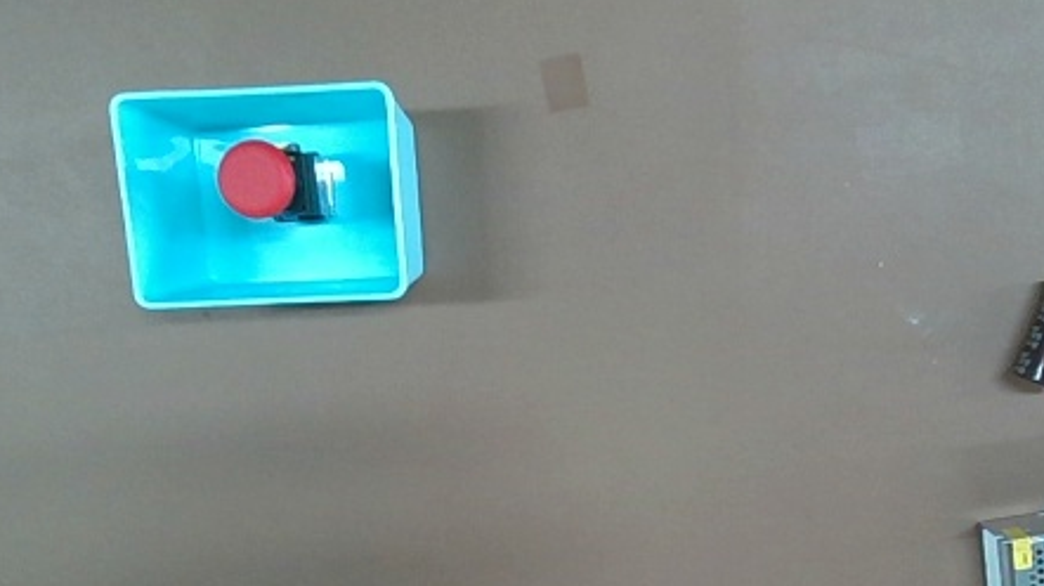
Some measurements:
> 2 centimetres wide hole, the red button pass or not
No
> The red button is how far from the camera? Write numbers in words.
Forty-five centimetres
